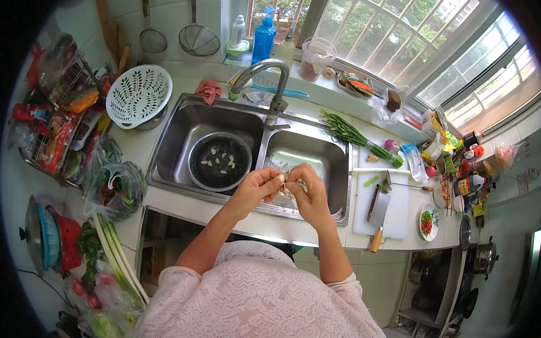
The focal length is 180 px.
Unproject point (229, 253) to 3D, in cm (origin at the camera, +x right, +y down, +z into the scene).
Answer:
(-11.0, 22.1, 43.6)

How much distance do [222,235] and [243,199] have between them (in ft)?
0.30

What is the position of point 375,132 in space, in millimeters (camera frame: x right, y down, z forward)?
(516, -186, 778)

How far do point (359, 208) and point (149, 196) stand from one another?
797mm

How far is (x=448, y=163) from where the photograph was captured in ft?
2.39

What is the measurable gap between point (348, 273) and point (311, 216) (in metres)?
0.18

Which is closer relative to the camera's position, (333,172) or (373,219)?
(373,219)

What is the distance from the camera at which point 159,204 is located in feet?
1.79

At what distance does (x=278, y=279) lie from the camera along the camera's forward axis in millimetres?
282

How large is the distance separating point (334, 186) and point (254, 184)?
0.52m

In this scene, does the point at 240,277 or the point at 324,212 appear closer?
the point at 240,277

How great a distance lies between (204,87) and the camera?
682 mm

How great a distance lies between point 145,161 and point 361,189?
85.1cm

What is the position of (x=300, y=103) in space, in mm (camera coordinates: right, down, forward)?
(131, -291, 766)

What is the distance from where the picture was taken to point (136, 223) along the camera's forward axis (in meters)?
0.50

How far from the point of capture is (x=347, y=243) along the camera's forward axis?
601mm

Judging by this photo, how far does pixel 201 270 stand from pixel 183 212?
26.6cm

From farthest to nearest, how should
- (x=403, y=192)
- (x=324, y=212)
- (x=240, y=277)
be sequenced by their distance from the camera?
(x=403, y=192)
(x=324, y=212)
(x=240, y=277)

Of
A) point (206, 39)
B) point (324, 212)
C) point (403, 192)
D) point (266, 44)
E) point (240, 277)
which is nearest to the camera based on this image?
point (240, 277)

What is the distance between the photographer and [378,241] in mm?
575

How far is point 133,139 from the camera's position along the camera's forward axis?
59.5 cm

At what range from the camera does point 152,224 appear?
74.0 centimetres
